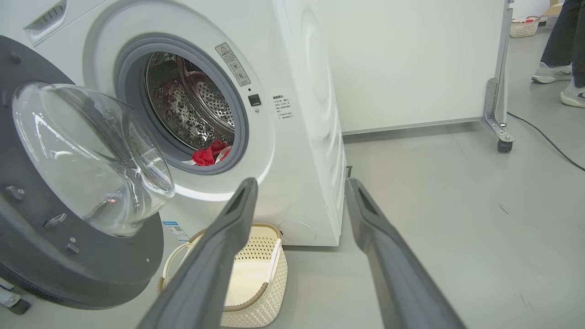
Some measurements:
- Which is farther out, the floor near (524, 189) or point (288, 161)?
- the floor near (524, 189)
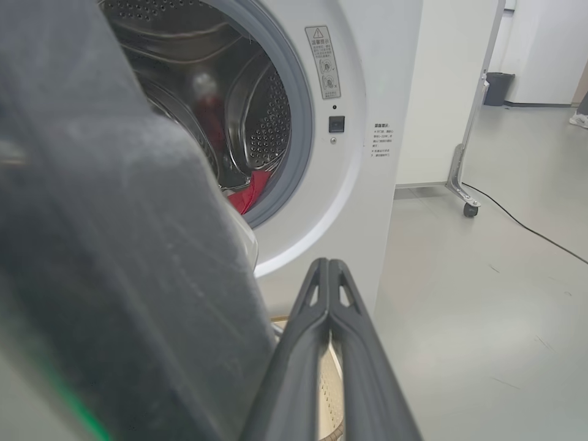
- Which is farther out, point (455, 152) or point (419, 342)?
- point (455, 152)
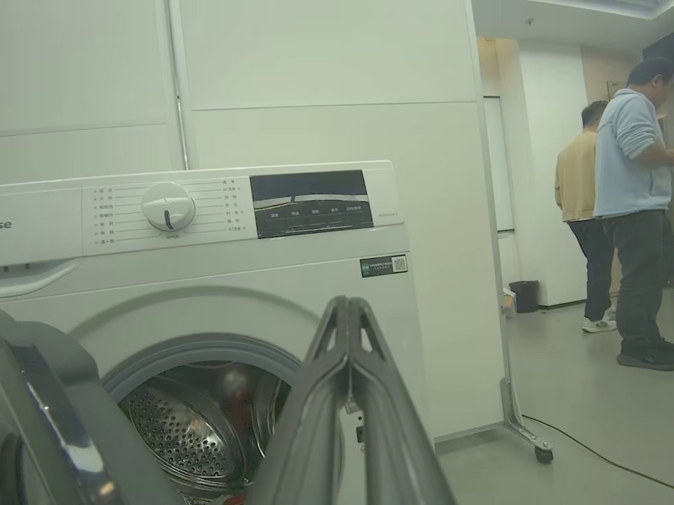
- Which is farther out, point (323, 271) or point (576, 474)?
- point (576, 474)
